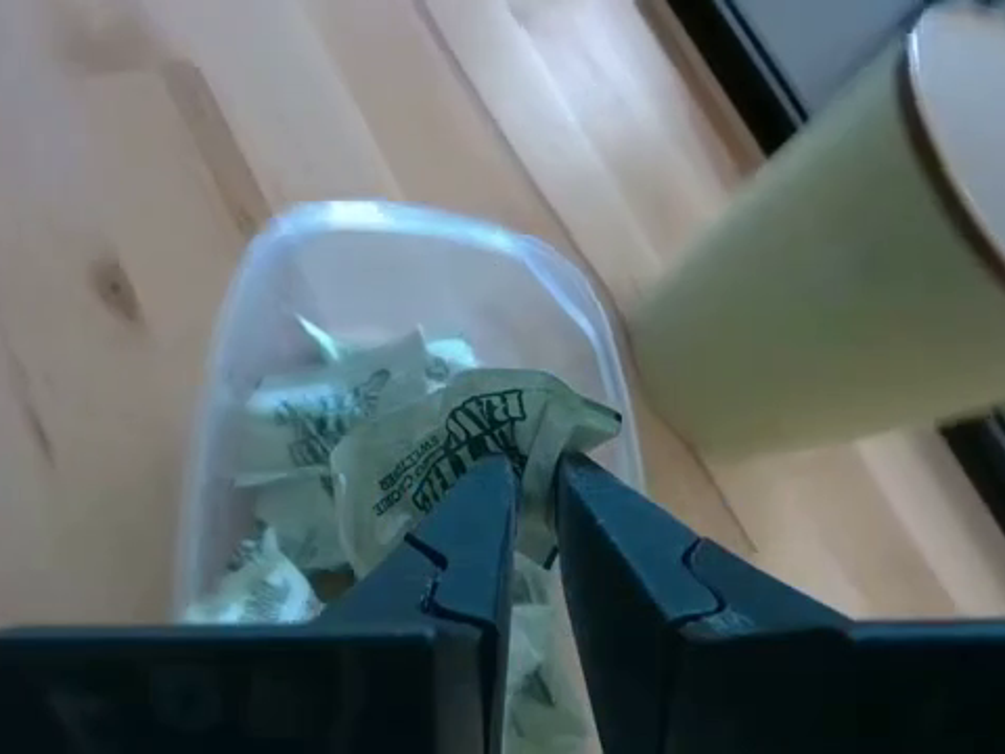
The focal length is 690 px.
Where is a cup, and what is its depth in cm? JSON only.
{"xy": [913, 283], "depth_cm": 14.5}
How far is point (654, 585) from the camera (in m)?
0.068
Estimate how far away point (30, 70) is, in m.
0.187
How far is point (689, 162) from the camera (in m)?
0.290
